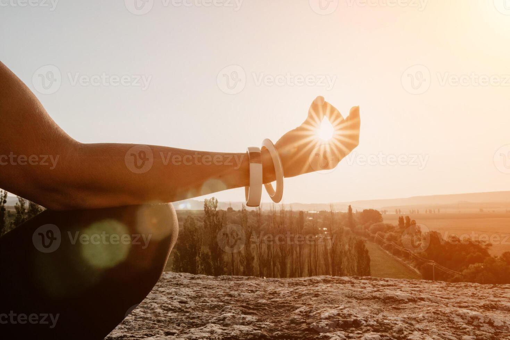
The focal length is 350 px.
Checking: how far is the point at (149, 181) from the white bangle bracelet at (277, 170)? Tell me briefly. -> The distance is about 150 millimetres.
Along the viewing direction, how far away is the white bangle bracelet at (277, 170)? Tell me briefly. -> The white bangle bracelet at (277, 170) sits about 433 millimetres away.
please estimate depth for the point at (111, 274)
Tell me briefly. -> I'd estimate 428 millimetres.
